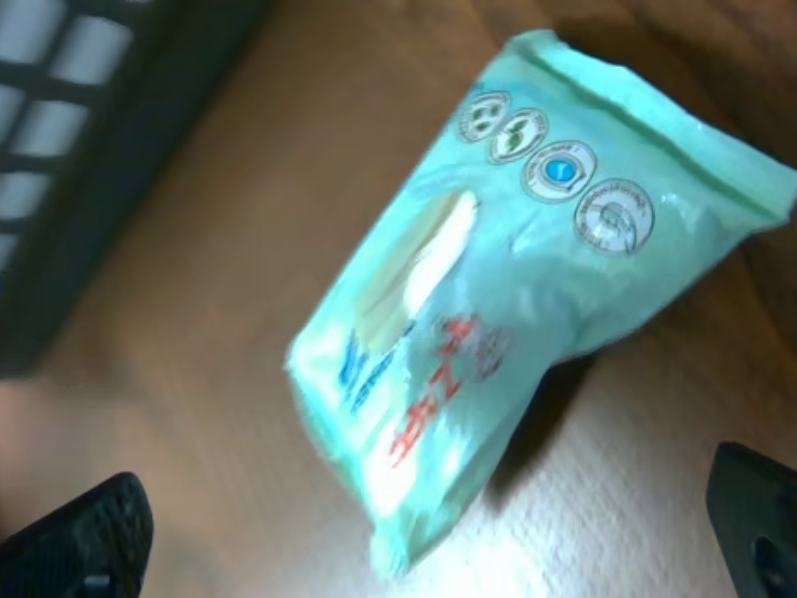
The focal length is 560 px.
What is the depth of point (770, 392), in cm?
11.7
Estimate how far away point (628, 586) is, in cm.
12.9
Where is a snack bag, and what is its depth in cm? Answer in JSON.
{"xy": [580, 197], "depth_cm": 11.1}
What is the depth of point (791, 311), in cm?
11.6
